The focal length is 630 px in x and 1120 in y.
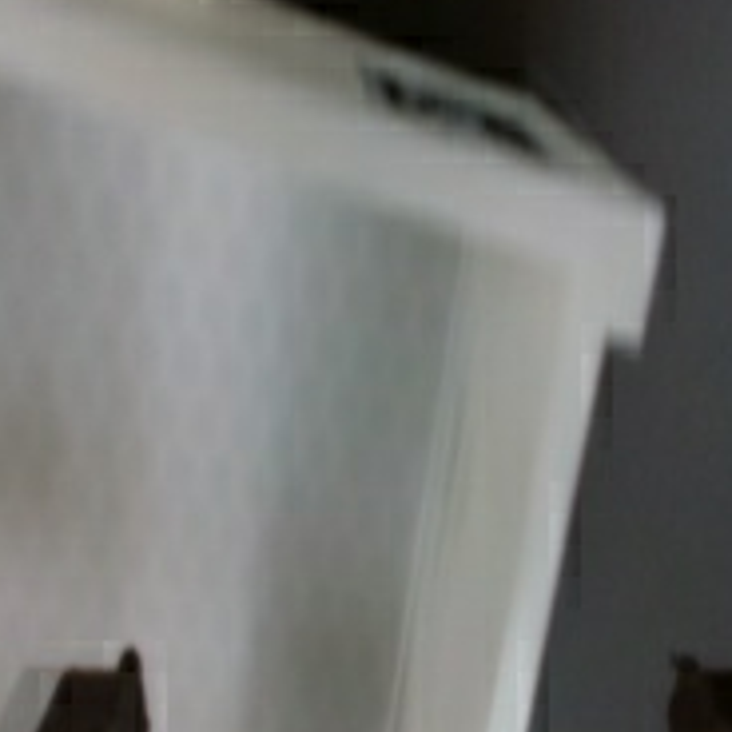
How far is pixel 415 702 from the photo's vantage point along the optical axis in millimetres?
112

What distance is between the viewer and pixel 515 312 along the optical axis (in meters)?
0.082

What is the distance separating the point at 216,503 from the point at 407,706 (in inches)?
1.64

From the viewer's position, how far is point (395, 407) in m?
0.111

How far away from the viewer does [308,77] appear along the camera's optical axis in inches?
2.55

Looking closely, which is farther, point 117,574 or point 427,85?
point 117,574

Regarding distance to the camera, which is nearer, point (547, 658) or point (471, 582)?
point (471, 582)

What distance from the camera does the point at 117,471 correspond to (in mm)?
109

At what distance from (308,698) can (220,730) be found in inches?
0.67

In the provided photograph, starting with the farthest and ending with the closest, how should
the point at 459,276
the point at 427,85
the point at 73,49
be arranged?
the point at 459,276, the point at 427,85, the point at 73,49

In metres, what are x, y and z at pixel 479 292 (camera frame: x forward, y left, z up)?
(0.098, -0.018, 0.006)

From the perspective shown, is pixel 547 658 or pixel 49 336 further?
pixel 547 658

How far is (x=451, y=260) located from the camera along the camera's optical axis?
0.106 meters

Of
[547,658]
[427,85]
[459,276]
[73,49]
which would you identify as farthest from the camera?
[547,658]

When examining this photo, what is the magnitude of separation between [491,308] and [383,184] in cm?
3.4

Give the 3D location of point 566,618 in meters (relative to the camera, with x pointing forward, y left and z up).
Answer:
(0.127, -0.041, -0.029)

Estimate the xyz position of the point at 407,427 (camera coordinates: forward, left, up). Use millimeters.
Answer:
(112, -7, -6)

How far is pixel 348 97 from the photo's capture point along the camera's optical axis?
2.50 inches

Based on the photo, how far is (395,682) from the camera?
0.122 m

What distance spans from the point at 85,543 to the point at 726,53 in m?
0.120

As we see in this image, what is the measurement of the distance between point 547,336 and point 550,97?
0.143ft

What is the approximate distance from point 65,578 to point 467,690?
72 millimetres

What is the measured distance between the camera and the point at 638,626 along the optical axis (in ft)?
0.424
